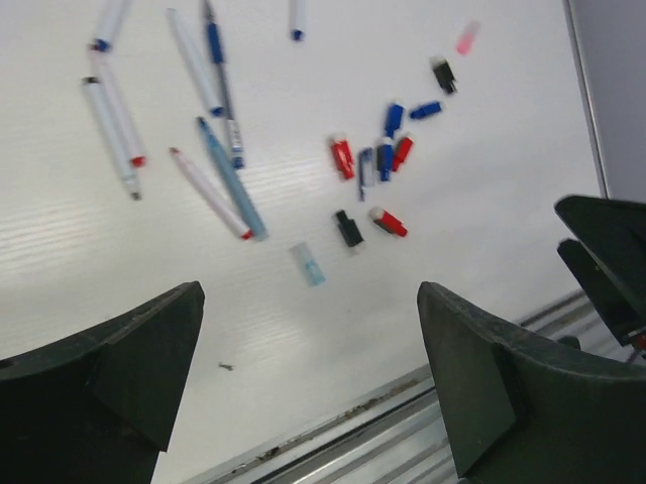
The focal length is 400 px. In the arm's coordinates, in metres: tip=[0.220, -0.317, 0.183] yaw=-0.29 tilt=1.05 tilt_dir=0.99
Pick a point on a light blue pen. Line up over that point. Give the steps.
Light blue pen: at (218, 155)
Going straight down, the gripper lands at: (220, 287)
Error right in the image ≈ -0.005 m
Error up in the image ≈ 0.101 m
Image right, in the arm's axes = (cos(yaw), sin(yaw)) = (cos(-0.29), sin(-0.29)) = (0.958, -0.286)
Image up, in the arm's axes = (-sin(yaw), cos(yaw)) = (0.286, 0.958)
Move = error right * image right + error up * image up = -0.005 * (0.958, -0.286) + 0.101 * (0.286, 0.958) = (0.024, 0.098) m
New position = tip + move = (0.220, -0.317) + (0.024, 0.098) = (0.244, -0.219) m
Length of the move = sqrt(0.024^2 + 0.098^2) = 0.101 m
Lined up already (within 0.02 m)? 0.101 >= 0.02, so no
